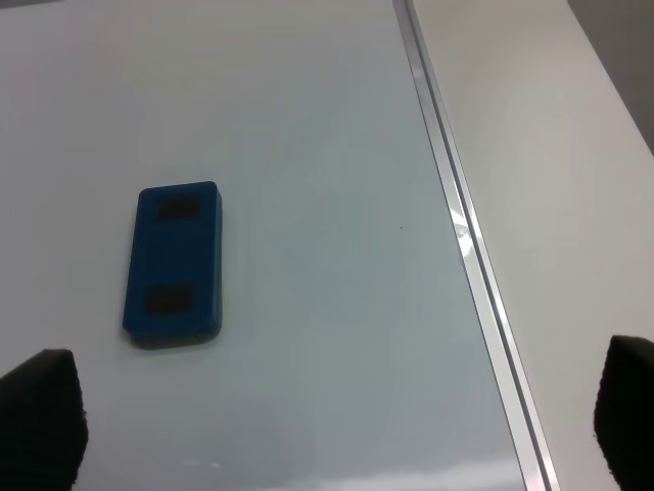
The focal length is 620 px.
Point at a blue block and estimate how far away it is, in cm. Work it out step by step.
Location: (174, 281)
Edges: (130, 264), (220, 264)
Size in the image = 220 - 130 = 90 px
Real size ≈ 5.7 cm
Depth = focal length × real size / size in the image = 620 × 5.7 / 90 = 39.3 cm
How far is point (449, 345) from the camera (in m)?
0.380
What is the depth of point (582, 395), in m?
0.358
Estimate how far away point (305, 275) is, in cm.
41.5
